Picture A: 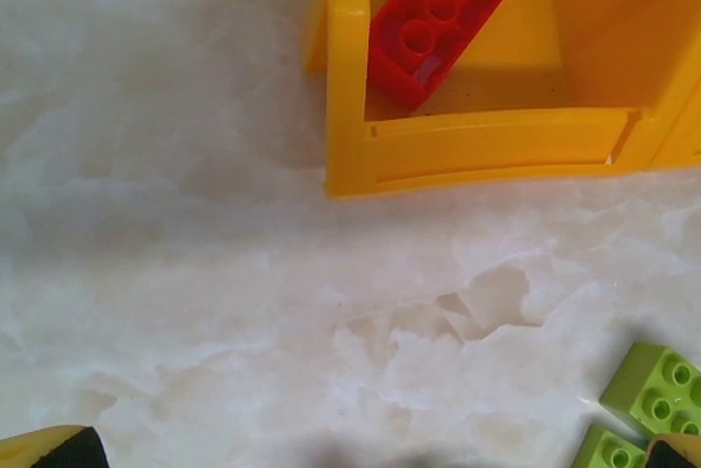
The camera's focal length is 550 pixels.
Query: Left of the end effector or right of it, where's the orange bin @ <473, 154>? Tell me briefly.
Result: For the orange bin @ <473, 154>, it's right.
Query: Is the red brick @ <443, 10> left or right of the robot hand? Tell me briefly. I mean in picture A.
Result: Looks like right.
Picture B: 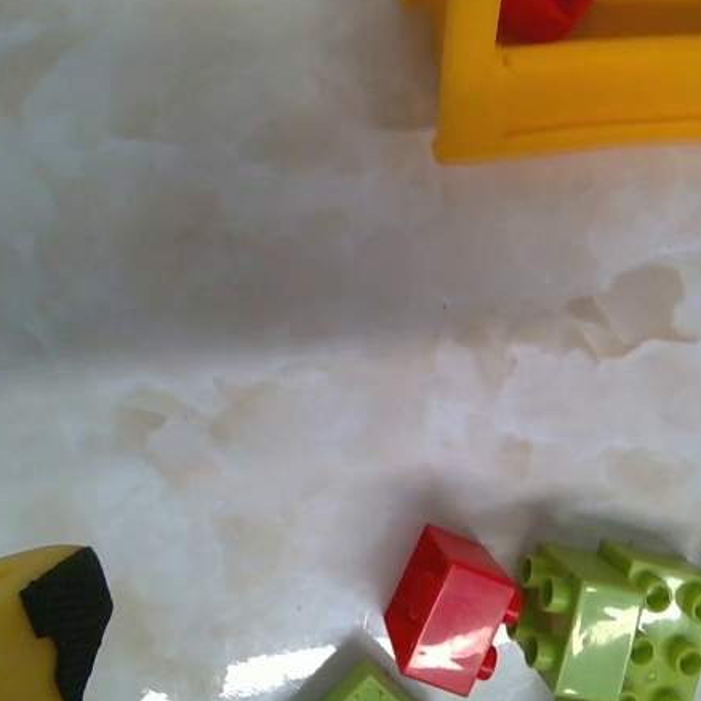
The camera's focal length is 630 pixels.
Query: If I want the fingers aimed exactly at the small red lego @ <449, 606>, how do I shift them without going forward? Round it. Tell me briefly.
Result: Correction is 1 cm to the right and 5 cm down.
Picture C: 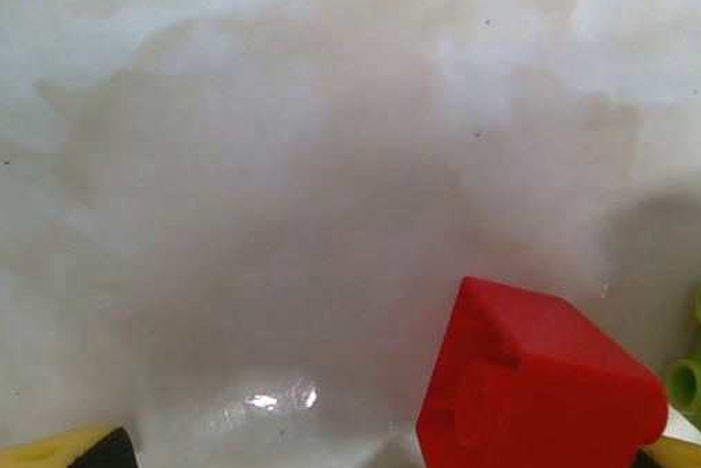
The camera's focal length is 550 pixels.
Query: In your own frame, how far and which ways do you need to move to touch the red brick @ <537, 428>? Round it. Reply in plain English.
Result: Approximately 2 cm to the right, 2 cm up and 2 cm back.
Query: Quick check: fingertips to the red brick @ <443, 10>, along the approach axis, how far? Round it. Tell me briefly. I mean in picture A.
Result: The red brick @ <443, 10> is 15 cm ahead.
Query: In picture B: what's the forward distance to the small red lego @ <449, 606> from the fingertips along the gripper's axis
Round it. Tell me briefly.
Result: 4 cm.
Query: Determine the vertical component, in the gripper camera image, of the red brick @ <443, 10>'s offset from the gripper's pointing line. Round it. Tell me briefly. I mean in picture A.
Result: The red brick @ <443, 10> is 7 cm up.
